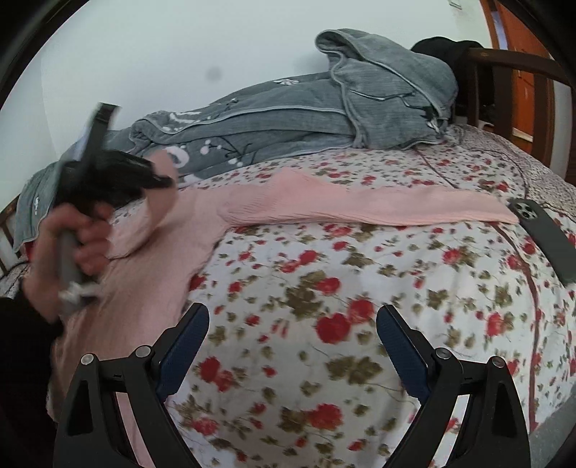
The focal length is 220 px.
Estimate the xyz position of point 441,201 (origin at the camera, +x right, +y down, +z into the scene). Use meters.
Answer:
(0.180, -0.054, 0.220)

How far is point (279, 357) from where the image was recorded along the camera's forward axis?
0.431ft

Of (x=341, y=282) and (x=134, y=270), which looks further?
(x=134, y=270)

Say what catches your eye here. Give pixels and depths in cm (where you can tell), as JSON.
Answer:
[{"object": "dark phone", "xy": [547, 238]}, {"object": "grey quilt", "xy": [324, 112], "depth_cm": 43.4}]

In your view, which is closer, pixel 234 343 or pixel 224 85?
pixel 234 343

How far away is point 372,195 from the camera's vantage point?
0.269 m

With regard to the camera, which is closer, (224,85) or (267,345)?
(267,345)

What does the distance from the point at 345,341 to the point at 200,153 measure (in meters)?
0.521

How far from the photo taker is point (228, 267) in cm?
20.8

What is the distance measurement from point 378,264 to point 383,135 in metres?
0.389

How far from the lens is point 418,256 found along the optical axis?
0.548ft

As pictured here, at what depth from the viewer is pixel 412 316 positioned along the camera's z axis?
0.127m

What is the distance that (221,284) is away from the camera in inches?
7.55

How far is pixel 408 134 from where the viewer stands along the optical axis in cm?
40.2

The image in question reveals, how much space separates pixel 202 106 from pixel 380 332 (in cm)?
91.7

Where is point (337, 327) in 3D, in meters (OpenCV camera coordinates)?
(0.030, 0.053, 0.136)

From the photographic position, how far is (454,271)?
0.140 meters

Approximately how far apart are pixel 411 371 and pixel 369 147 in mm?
497
